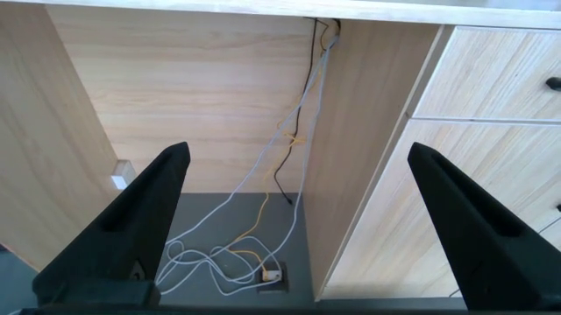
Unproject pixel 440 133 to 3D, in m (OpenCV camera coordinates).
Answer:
(0.238, -0.052, 0.445)

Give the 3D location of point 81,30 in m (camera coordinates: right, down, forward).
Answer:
(-0.528, -0.372, 0.804)

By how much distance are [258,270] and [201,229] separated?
0.924 ft

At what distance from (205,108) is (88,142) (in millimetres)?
379

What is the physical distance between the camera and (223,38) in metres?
0.830

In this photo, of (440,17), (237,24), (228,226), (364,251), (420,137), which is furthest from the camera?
(228,226)

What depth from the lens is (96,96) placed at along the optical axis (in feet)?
3.112

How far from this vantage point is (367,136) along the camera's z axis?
1.889ft

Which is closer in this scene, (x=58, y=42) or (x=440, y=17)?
(x=440, y=17)

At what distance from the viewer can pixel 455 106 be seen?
40.9 centimetres

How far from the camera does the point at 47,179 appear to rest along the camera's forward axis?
0.790 metres

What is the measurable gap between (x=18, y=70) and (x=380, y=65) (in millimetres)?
794

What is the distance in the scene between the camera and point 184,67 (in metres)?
0.888

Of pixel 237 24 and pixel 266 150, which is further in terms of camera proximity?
pixel 266 150

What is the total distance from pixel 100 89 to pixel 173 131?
251 millimetres

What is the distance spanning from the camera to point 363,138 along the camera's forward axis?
59.8 cm

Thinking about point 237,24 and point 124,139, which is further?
point 124,139

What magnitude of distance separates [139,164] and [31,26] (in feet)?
1.812

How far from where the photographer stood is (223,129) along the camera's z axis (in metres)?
1.055

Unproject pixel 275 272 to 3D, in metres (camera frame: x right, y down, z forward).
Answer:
(-0.014, 0.378, 1.091)

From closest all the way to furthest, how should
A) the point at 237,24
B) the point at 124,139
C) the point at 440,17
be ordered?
the point at 440,17, the point at 237,24, the point at 124,139

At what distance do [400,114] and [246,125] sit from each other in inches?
26.50

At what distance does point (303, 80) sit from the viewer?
3.021ft
